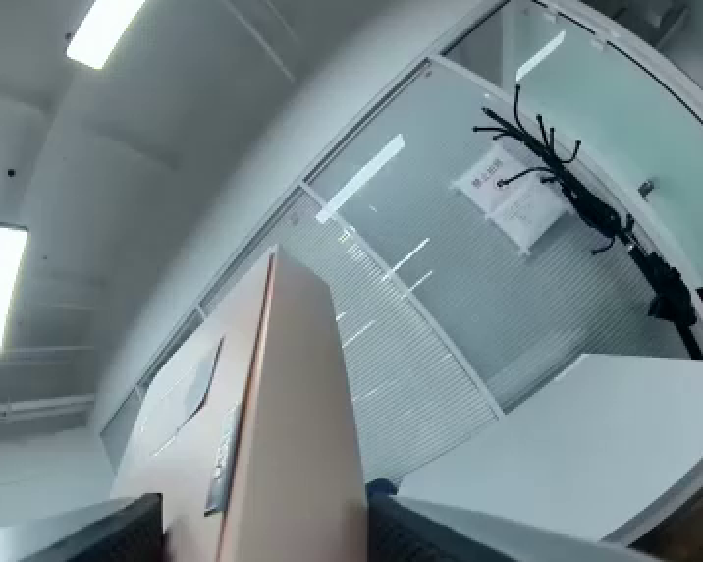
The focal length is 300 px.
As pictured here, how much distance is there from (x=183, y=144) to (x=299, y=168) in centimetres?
119.7

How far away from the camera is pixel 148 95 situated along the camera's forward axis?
1726mm

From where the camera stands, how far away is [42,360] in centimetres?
183.8

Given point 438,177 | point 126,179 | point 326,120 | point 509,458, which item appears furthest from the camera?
point 126,179

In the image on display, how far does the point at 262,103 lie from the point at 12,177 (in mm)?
1900

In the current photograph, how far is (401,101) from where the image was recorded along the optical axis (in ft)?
5.416

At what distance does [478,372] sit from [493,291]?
35.7 centimetres

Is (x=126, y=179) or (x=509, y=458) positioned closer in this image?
(x=509, y=458)

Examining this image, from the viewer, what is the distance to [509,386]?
1263mm

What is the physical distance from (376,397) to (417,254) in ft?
2.351

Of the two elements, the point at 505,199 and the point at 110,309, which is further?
the point at 110,309

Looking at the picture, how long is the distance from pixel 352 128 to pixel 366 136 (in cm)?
9.0

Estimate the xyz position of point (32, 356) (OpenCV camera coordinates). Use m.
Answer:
(-3.021, 0.574, 1.710)

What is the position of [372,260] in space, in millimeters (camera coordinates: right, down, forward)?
(104, -104, 1563)

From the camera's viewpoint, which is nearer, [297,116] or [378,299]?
[378,299]

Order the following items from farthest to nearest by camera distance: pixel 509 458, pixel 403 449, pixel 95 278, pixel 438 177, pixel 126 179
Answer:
pixel 95 278 > pixel 126 179 > pixel 438 177 > pixel 403 449 > pixel 509 458

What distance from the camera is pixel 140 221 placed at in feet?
7.211

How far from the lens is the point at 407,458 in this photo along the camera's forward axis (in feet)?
4.291

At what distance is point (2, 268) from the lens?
949 mm

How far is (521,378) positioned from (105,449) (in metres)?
3.552

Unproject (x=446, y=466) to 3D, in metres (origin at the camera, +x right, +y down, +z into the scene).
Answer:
(0.432, 0.719, 1.091)

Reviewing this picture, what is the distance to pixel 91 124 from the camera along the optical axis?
1504 millimetres

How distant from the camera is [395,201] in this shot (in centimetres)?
157.3
